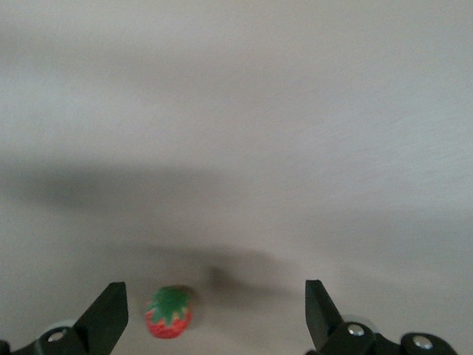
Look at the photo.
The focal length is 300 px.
Prompt: how far left or right do the fingers have to go to be in line with the strawberry at pixel x=167, y=312
Measure in mm.
Response: left: 33

Prompt: how far in front of the tool tip is the strawberry at pixel x=167, y=312, along the approach
Measure in mm. Digits only.
Response: 25

Prompt: Looking through the gripper camera, what's the vertical distance between the gripper's aim line and the strawberry at pixel x=167, y=312, in mm?
Response: down: 31

